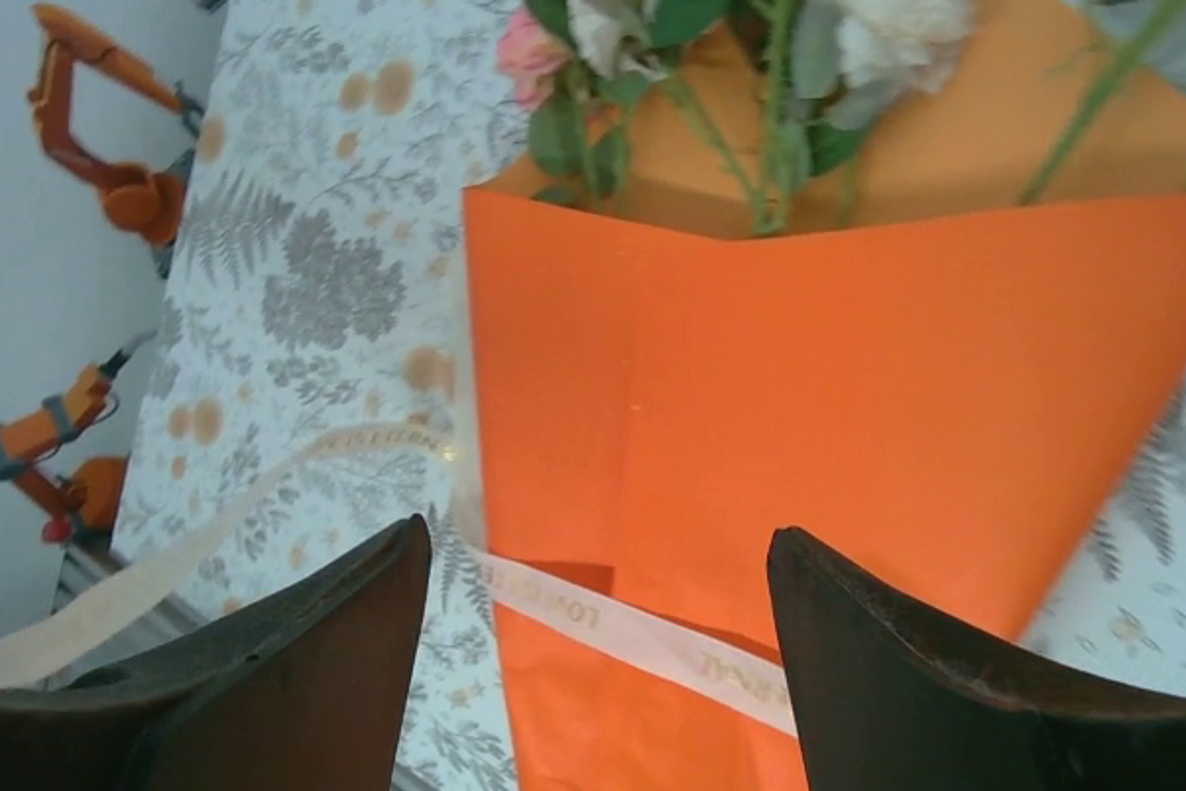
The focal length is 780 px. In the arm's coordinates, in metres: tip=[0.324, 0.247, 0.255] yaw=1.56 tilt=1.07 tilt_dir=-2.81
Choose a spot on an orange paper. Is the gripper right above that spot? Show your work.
Orange paper: at (927, 386)
Where the gripper would land: (860, 530)
Gap right in the picture: about 0.028 m
Gap up in the picture: about 0.058 m
Picture right, in the arm's axes = (cos(yaw), sin(yaw)) = (cos(1.56), sin(1.56)) = (0.011, 1.000)
Picture up, in the arm's axes = (-sin(yaw), cos(yaw)) = (-1.000, 0.011)
Move = gap right * picture right + gap up * picture up = 0.028 * (0.011, 1.000) + 0.058 * (-1.000, 0.011) = (-0.058, 0.029) m
Target = tip + move = (0.324, 0.247) + (-0.058, 0.029) = (0.266, 0.276) m
Length of the move = sqrt((-0.058)^2 + 0.029^2) = 0.065 m
Lined up (within 0.02 m)? 0.065 >= 0.02, so no
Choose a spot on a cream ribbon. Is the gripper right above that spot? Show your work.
Cream ribbon: at (744, 681)
Where the gripper would land: (860, 530)
Gap right in the picture: about -0.050 m
Gap up in the picture: about -0.066 m
Picture right, in the arm's axes = (cos(yaw), sin(yaw)) = (cos(1.56), sin(1.56)) = (0.011, 1.000)
Picture up, in the arm's axes = (-sin(yaw), cos(yaw)) = (-1.000, 0.011)
Move = gap right * picture right + gap up * picture up = -0.050 * (0.011, 1.000) + (-0.066) * (-1.000, 0.011) = (0.065, -0.051) m
Target = tip + move = (0.324, 0.247) + (0.065, -0.051) = (0.389, 0.196) m
Length of the move = sqrt(0.065^2 + (-0.051)^2) = 0.083 m
Lined up (within 0.02 m)? 0.083 >= 0.02, so no
